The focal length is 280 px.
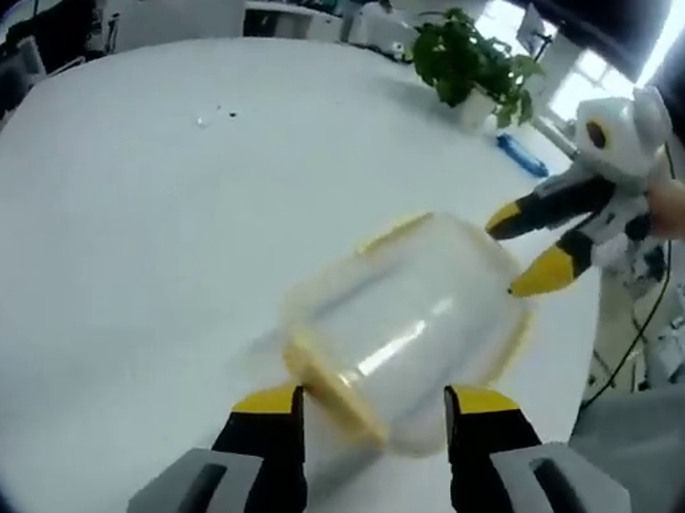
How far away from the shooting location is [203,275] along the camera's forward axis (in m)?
0.201

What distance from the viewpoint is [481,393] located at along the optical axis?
9.3cm

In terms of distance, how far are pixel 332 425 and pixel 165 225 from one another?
0.209m

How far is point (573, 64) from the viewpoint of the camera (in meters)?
2.587

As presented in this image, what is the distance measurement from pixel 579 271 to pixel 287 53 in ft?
2.689

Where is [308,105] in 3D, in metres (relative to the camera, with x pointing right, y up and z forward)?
(-0.063, 0.253, 0.429)

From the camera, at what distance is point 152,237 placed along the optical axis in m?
0.204

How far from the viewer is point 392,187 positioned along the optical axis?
34.4 cm

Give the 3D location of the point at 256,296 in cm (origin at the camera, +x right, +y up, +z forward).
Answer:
(-6.5, -3.0, 20.5)

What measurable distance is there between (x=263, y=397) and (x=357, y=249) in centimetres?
17.9

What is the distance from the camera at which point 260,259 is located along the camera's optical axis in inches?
8.88

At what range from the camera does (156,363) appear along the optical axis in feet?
0.494

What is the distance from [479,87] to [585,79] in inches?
187.71

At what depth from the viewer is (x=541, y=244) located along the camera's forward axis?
0.395 meters

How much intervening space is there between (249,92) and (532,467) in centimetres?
53.9

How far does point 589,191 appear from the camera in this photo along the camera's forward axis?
17.0cm

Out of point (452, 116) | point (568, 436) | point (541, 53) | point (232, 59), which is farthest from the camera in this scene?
point (541, 53)

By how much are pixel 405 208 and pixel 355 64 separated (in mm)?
669

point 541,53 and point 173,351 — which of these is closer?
point 173,351

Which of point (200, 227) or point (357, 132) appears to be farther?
point (357, 132)

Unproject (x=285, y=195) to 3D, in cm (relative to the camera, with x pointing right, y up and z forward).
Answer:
(-5.8, 6.2, 27.9)

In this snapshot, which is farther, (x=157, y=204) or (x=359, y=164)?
(x=359, y=164)

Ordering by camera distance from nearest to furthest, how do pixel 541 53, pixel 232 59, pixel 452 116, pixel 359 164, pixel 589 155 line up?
pixel 589 155 < pixel 359 164 < pixel 232 59 < pixel 452 116 < pixel 541 53
